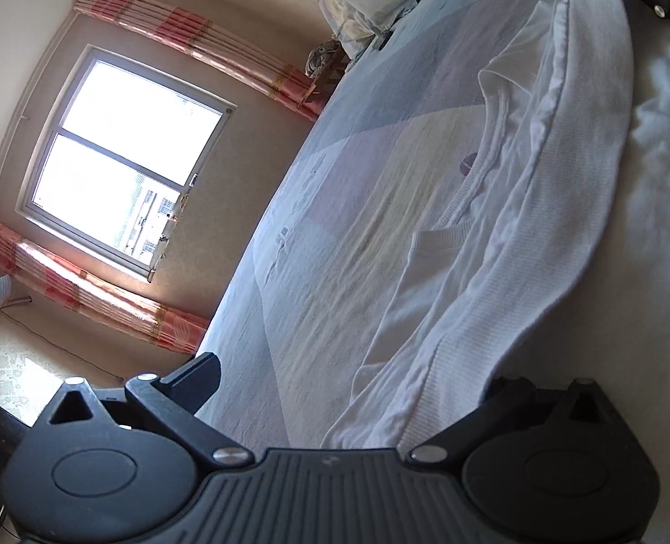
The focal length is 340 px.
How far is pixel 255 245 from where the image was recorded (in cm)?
102.3

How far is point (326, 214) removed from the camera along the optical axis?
1.596 feet

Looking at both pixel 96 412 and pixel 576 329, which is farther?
pixel 576 329

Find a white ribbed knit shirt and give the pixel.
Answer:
(529,261)

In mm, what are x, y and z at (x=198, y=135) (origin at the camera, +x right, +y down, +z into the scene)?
(-968, -976, 2129)

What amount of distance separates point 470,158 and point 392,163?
0.132m

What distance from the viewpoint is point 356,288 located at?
0.999 ft

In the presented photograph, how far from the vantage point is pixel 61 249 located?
6.343 ft

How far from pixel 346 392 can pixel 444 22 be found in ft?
1.779

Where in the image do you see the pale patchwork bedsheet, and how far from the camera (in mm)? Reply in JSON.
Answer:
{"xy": [334, 252], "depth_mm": 387}

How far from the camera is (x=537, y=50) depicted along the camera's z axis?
182 millimetres

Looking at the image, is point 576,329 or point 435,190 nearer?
point 576,329

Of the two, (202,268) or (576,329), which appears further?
(202,268)

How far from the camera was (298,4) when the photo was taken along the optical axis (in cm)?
153.9

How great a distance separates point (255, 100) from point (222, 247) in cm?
105.6

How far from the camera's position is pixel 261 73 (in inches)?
73.89

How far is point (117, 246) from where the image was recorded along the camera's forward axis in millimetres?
2167

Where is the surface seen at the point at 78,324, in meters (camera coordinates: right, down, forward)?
(-2.009, 0.401, 2.057)

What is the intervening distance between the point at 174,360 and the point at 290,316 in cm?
234.4
